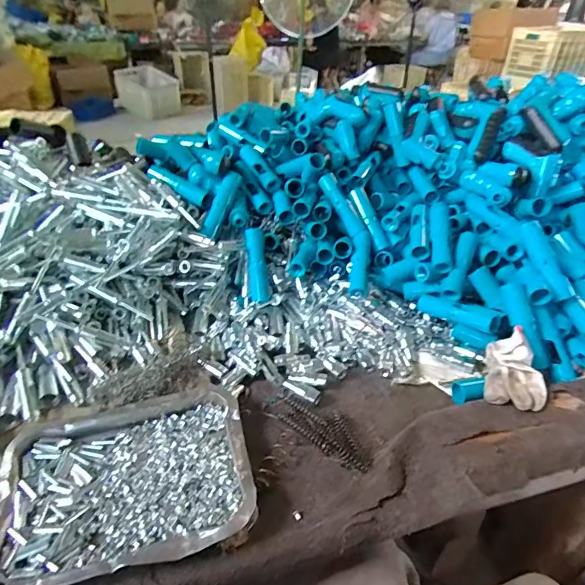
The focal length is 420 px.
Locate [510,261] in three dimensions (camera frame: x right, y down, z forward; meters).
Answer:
(0.330, -0.047, 0.629)

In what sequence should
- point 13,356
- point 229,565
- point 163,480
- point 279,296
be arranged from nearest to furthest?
point 229,565 → point 163,480 → point 13,356 → point 279,296

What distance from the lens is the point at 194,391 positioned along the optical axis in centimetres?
51.4

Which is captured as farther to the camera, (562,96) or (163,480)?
(562,96)

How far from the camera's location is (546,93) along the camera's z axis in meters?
0.759

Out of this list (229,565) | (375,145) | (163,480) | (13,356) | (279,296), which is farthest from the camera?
(375,145)

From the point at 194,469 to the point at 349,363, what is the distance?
0.256m

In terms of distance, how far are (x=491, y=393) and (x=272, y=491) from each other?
28.1 centimetres

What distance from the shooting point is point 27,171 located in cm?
67.4

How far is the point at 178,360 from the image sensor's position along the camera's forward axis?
554mm

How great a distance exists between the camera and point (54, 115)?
206.4 centimetres

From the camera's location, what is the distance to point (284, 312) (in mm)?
677

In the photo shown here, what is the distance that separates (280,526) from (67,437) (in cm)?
25.8

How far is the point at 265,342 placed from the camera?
0.594 m

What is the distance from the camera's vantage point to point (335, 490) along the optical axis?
0.446 m

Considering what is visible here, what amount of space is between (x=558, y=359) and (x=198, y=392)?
0.485 m

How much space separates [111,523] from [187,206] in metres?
0.470

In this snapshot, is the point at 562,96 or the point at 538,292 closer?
the point at 538,292

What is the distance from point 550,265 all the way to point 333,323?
0.316 meters

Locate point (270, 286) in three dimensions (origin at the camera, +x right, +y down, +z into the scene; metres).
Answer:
(-0.037, -0.010, 0.697)

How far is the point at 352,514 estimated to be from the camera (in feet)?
1.390

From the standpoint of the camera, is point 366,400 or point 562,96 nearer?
point 366,400

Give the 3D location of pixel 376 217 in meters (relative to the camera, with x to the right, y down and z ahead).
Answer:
(0.145, -0.130, 0.722)
